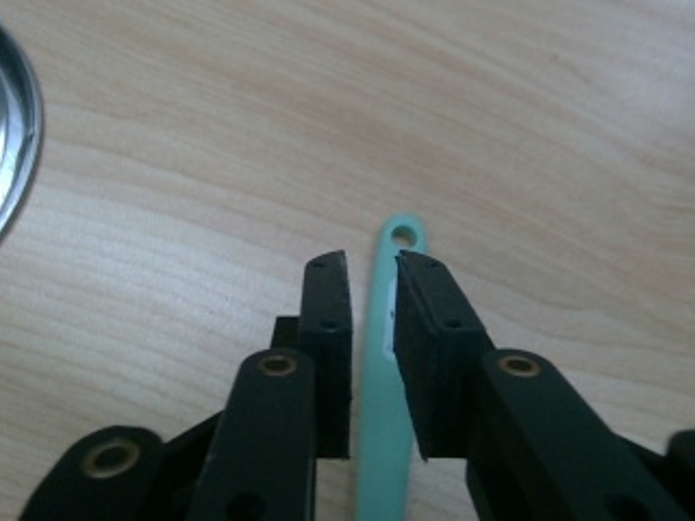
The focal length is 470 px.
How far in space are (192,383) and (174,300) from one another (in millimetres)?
25

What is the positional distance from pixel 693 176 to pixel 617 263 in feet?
0.161

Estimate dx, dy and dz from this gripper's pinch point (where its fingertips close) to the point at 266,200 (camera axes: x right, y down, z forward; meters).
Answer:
(-0.031, -0.026, 0.040)

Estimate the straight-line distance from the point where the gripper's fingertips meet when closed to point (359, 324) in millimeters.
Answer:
32

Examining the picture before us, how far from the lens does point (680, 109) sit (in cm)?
18.2

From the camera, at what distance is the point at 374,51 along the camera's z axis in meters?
0.177

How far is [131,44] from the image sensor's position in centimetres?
16.8

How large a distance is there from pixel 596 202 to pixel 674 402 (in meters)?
0.067

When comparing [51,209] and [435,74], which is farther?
[435,74]

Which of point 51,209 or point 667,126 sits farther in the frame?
point 667,126

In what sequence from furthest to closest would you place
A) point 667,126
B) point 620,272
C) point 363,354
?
point 667,126 > point 620,272 > point 363,354

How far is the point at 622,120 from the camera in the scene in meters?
0.178

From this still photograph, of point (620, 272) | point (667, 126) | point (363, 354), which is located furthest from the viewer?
point (667, 126)

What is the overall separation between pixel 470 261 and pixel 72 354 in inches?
4.81

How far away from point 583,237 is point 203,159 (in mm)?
130

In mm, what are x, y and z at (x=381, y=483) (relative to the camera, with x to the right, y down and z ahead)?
(9, 59, 126)

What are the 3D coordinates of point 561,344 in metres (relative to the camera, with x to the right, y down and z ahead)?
(0.066, 0.026, 0.147)

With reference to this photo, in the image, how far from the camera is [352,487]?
12.7 cm

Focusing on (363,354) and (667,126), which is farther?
(667,126)

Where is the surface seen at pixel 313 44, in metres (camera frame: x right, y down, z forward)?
(-0.013, -0.081, 0.175)

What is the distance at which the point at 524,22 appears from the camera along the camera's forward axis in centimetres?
18.9

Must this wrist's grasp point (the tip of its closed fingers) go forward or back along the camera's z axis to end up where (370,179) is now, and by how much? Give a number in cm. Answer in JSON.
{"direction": "forward", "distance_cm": 4.7}

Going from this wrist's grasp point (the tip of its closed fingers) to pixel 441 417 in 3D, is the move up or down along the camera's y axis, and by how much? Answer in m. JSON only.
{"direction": "down", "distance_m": 0.019}

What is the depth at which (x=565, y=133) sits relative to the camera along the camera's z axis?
17.3 cm

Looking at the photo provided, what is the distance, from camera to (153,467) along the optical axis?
0.054 m

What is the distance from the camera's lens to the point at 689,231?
165 millimetres
